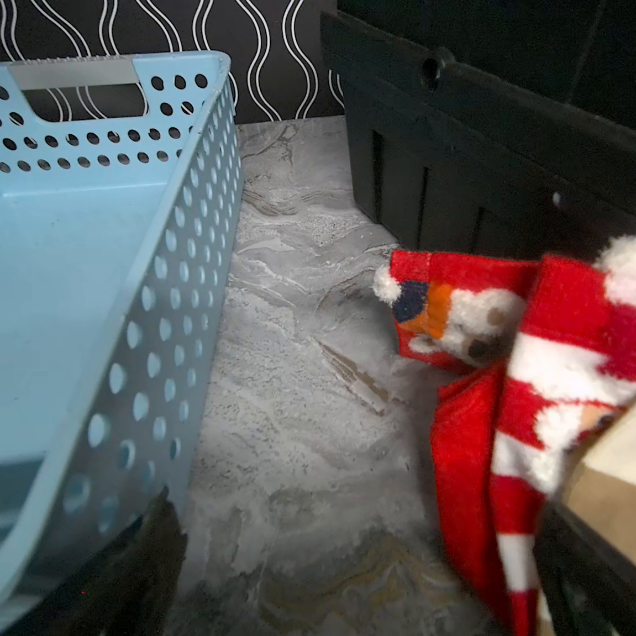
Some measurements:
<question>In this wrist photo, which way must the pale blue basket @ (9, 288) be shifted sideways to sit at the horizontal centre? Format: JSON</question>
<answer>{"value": "right"}</answer>
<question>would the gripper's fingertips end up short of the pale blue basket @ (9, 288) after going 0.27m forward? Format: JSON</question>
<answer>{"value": false}</answer>
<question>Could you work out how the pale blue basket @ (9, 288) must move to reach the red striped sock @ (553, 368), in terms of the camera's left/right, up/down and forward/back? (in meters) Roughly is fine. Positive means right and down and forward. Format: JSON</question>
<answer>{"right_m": 0.27, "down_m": 0.03, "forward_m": -0.12}</answer>
